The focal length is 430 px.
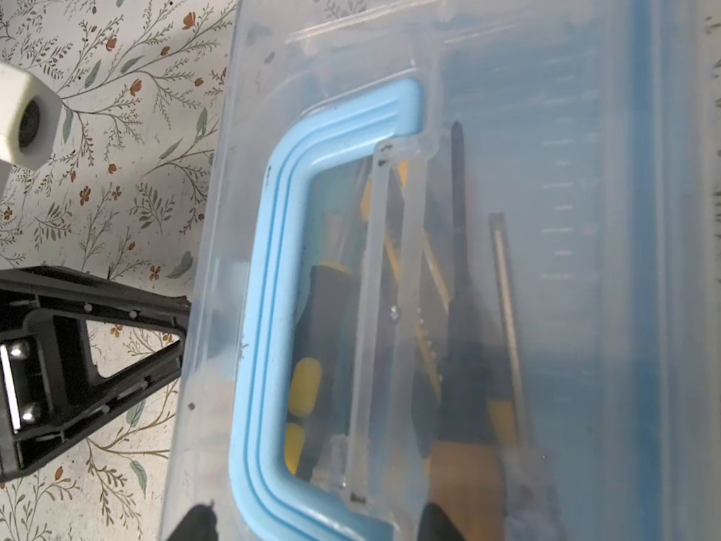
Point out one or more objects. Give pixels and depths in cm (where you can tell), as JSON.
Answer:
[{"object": "hex key", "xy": [501, 284]}, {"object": "blue handle", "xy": [277, 338], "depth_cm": 13.0}]

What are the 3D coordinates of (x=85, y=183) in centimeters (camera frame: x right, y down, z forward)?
(-26.2, -7.7, 38.1)

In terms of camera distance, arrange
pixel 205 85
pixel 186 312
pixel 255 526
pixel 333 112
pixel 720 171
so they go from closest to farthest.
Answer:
pixel 255 526 → pixel 333 112 → pixel 186 312 → pixel 720 171 → pixel 205 85

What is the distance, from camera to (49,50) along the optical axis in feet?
1.498

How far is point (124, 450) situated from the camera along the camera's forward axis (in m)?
0.296

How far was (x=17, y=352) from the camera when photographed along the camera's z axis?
0.427 feet

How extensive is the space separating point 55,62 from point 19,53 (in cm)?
8.8

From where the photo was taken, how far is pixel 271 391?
0.410 ft

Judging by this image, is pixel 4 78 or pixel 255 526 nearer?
pixel 255 526

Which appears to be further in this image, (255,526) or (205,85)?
(205,85)

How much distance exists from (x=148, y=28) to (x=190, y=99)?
0.351ft

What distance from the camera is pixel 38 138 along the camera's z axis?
0.159 meters

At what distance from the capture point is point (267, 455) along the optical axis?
4.81 inches

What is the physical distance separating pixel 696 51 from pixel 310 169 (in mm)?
193

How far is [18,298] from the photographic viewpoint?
13.4 centimetres

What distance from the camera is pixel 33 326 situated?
0.137 metres

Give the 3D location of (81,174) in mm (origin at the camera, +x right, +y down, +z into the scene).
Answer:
(-269, -86, 386)

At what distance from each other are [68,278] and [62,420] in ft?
0.200
